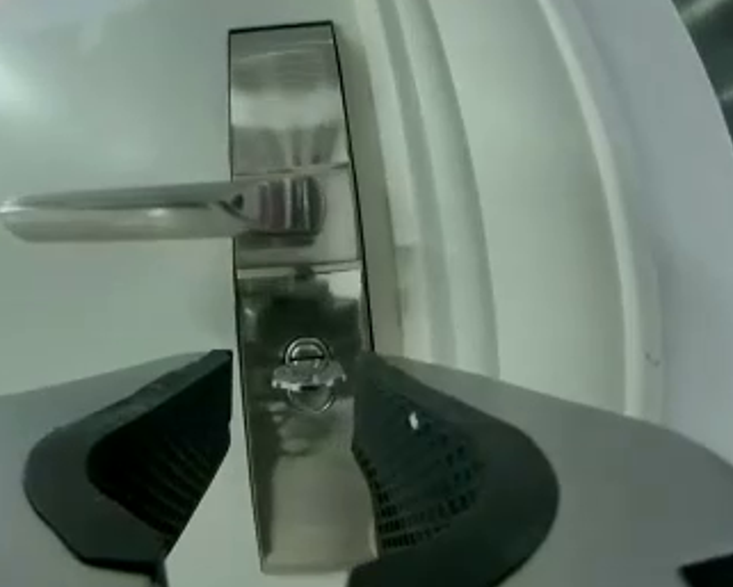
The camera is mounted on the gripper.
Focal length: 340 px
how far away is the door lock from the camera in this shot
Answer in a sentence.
The door lock sits about 6 inches away.
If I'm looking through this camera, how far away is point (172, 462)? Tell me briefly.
About 3 inches from the camera.
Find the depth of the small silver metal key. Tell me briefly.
Approximately 7 inches.
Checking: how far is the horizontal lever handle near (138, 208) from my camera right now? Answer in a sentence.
The depth is 4 inches.
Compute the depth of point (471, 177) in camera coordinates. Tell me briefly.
Estimated at 6 inches.
